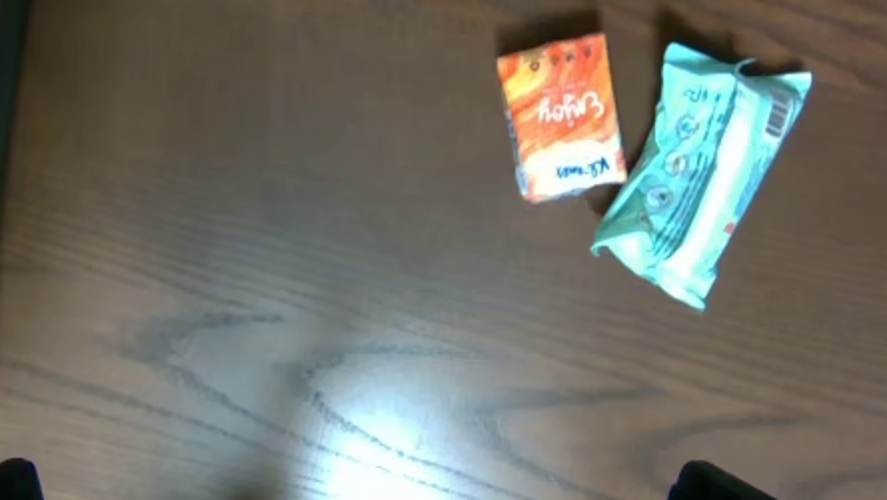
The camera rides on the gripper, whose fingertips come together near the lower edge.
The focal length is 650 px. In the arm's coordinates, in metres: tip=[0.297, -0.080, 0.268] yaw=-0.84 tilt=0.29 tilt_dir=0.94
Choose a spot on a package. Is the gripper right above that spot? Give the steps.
Package: at (728, 115)
Going straight down, the gripper lands at: (382, 242)
Error right in the image ≈ 0.171 m
Error up in the image ≈ 0.071 m
Image right, in the arm's axes = (cos(yaw), sin(yaw)) = (cos(-0.84), sin(-0.84)) = (0.667, -0.745)
Image up, in the arm's axes = (-sin(yaw), cos(yaw)) = (0.745, 0.667)
Move = error right * image right + error up * image up = 0.171 * (0.667, -0.745) + 0.071 * (0.745, 0.667) = (0.167, -0.080) m
New position = tip + move = (0.297, -0.080) + (0.167, -0.080) = (0.464, -0.160) m
Length of the move = sqrt(0.167^2 + (-0.080)^2) = 0.185 m
Lined up (within 0.02 m)? 0.185 >= 0.02, so no
